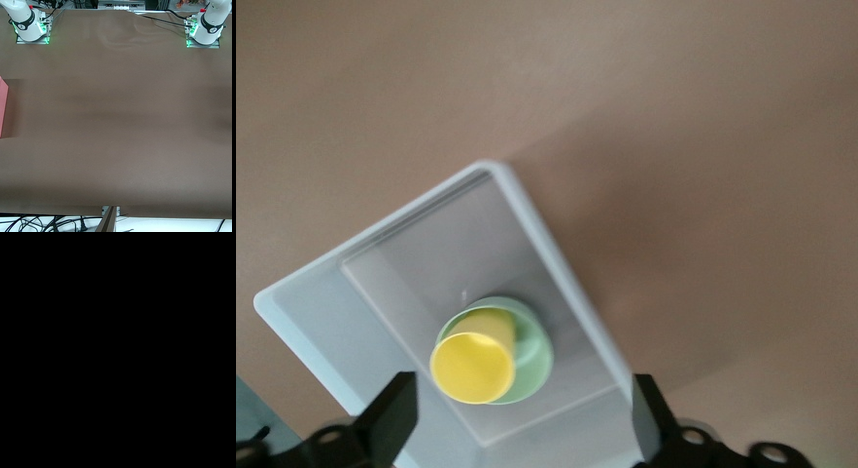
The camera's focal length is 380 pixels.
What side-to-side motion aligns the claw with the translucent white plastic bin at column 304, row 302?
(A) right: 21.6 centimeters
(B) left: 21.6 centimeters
(B)
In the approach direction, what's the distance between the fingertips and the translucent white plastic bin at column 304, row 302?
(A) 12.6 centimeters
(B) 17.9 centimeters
(B)
